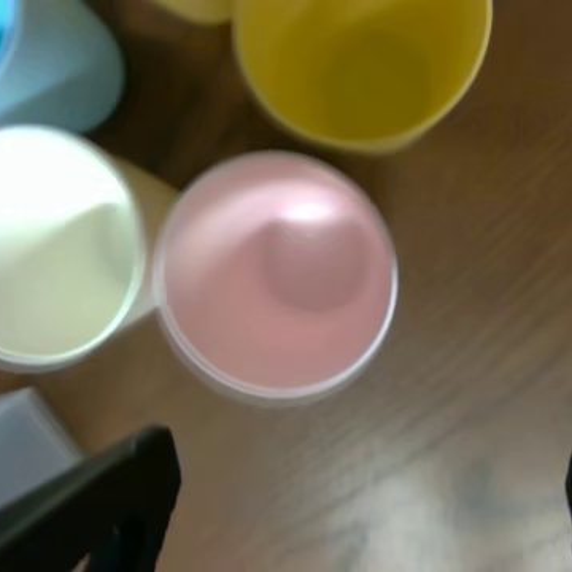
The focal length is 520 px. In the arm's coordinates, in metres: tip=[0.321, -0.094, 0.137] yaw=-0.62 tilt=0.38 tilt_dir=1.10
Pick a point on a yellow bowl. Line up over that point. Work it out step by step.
Yellow bowl: pixel (361, 65)
Where the gripper would land: (385, 340)
Gap right in the picture ≈ -0.011 m
Gap up in the picture ≈ 0.125 m
Picture right, in the arm's axes = (cos(yaw), sin(yaw)) = (cos(-0.62), sin(-0.62)) = (0.814, -0.581)
Picture up, in the arm's axes = (-sin(yaw), cos(yaw)) = (0.581, 0.814)
Move = gap right × picture right + gap up × picture up = -0.011 × (0.814, -0.581) + 0.125 × (0.581, 0.814) = (0.064, 0.108) m
Goal = tip + move = (0.321, -0.094) + (0.064, 0.108) = (0.385, 0.014) m
Length of the move = √(0.064² + 0.108²) = 0.126 m
Lined up to begin with (within 0.02 m)? 0.126 ≥ 0.02, so no
